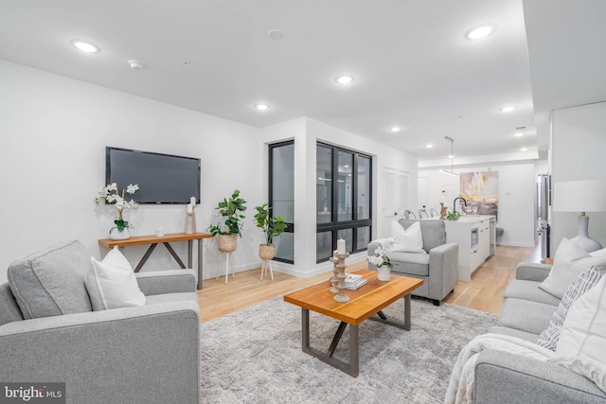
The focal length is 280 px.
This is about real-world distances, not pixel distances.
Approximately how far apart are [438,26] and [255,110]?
2.57 meters

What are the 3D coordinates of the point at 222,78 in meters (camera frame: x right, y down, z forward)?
(-0.85, -1.33, 3.01)

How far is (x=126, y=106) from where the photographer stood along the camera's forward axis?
3.42 m

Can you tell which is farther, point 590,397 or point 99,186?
point 99,186

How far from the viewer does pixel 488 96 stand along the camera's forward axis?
348 centimetres

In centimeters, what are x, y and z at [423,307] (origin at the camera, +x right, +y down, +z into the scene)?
(131, 114, 306)

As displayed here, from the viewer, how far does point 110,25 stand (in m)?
2.12

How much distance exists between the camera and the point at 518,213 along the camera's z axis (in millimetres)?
7484

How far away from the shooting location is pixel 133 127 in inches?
138

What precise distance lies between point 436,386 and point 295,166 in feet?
10.9

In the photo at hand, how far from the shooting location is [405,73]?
2859 mm

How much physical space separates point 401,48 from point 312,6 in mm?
925

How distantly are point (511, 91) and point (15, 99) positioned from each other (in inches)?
207

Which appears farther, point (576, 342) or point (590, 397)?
point (576, 342)

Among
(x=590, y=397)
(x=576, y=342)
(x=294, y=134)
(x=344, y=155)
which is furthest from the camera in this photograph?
(x=344, y=155)

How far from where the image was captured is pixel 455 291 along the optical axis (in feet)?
11.8

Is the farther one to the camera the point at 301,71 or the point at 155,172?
the point at 155,172

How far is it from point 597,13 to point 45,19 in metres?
3.61

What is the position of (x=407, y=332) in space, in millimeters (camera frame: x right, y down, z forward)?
(914, 1141, 2463)

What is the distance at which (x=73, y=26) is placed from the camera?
7.00ft

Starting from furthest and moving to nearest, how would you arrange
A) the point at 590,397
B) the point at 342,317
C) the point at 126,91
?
the point at 126,91 > the point at 342,317 > the point at 590,397

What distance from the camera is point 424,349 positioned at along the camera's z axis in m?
2.18

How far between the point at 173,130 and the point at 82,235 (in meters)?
1.68
